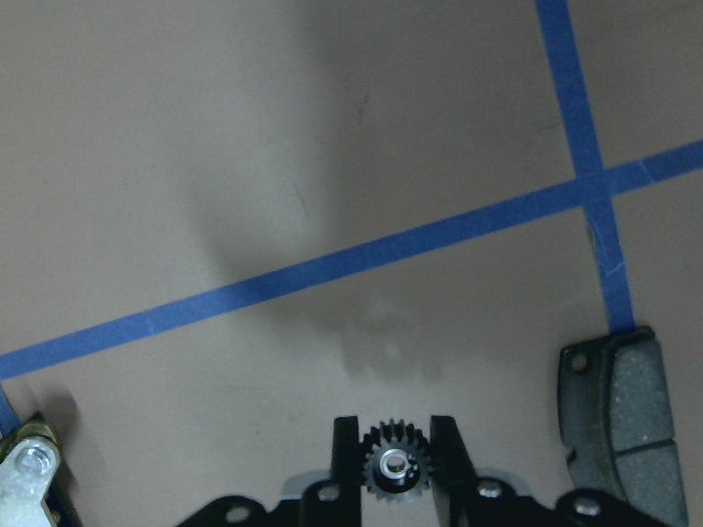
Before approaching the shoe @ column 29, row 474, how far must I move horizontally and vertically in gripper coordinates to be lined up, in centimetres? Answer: left 13.0 cm, down 2.0 cm
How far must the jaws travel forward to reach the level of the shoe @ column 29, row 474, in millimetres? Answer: 19 mm
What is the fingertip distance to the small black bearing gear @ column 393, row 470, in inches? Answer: 0.3 in
